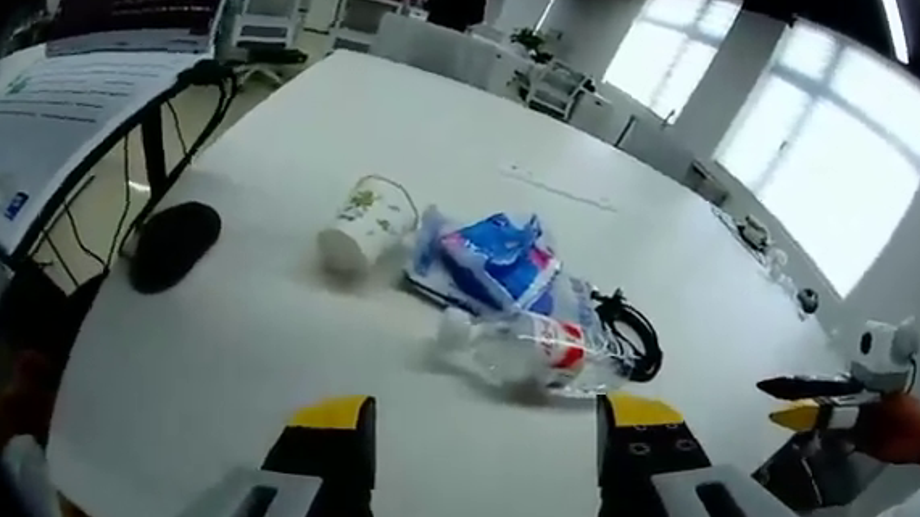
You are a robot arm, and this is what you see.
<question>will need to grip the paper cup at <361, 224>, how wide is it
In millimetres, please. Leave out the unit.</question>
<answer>53</answer>
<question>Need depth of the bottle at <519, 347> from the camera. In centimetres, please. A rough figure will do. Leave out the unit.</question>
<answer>25</answer>
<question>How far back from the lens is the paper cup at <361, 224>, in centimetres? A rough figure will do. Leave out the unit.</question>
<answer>26</answer>
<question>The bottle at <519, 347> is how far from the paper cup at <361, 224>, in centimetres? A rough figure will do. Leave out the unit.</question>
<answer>16</answer>
